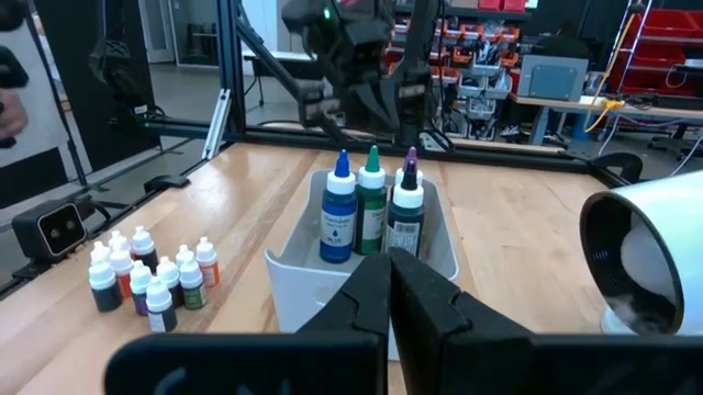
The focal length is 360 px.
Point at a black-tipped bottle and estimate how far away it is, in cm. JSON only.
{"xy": [406, 210], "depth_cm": 32.5}
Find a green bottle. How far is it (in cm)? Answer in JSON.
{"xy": [371, 191], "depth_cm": 36.7}
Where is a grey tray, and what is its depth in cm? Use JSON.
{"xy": [309, 279], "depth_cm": 23.6}
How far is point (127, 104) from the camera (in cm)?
74.6
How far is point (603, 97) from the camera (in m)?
2.122
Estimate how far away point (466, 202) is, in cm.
54.6
